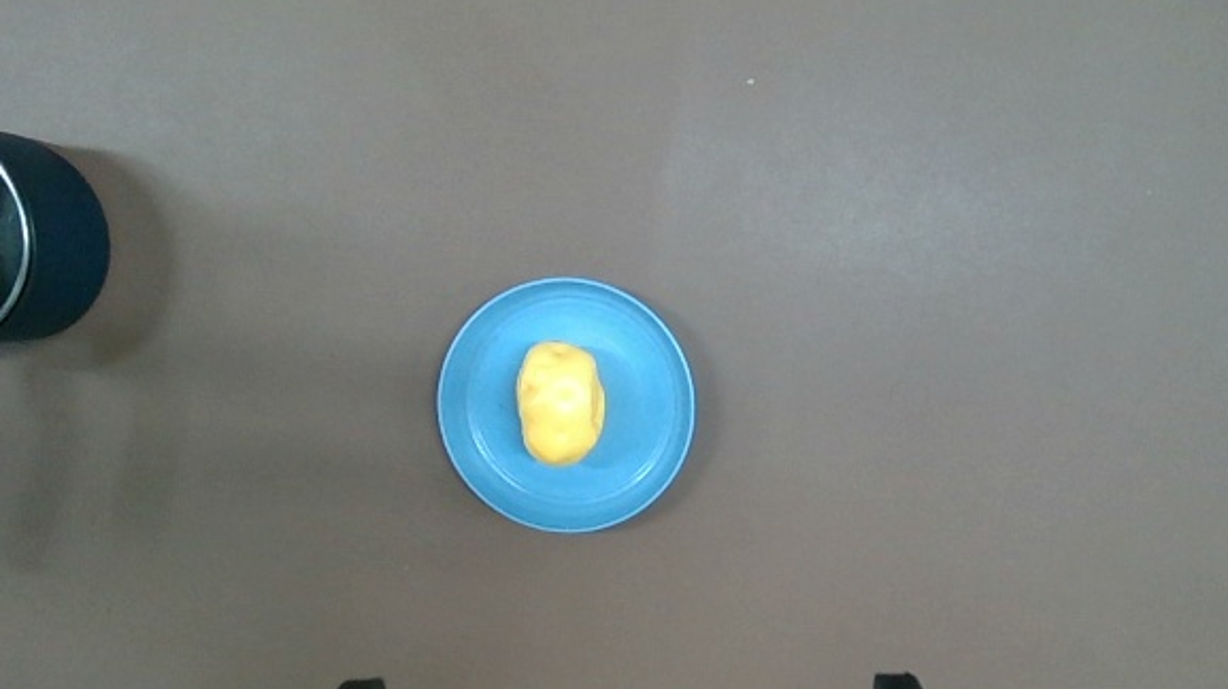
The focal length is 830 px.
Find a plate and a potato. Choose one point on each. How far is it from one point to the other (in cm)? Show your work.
Plate: pixel (650, 411), depth ≈ 64.8 cm
Potato: pixel (558, 402), depth ≈ 60.4 cm
Offset in the image plane ≈ 6.5 cm
Depth offset = 64.8 - 60.4 = 4.4 cm
Straight-line distance = √(offset in the image plane² + depth offset²) = √(6.5² + 4.4²) = 7.8 cm
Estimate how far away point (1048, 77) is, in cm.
61.4
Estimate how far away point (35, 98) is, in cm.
63.2
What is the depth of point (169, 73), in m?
0.628
